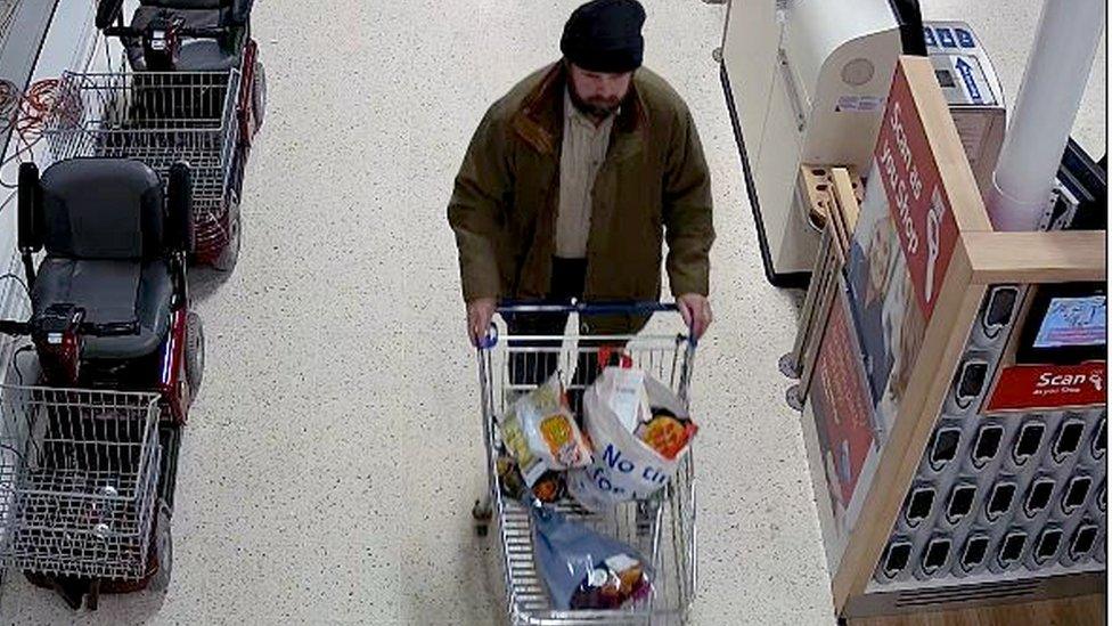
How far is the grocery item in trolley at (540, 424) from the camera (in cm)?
356.4
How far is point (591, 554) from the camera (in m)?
3.650
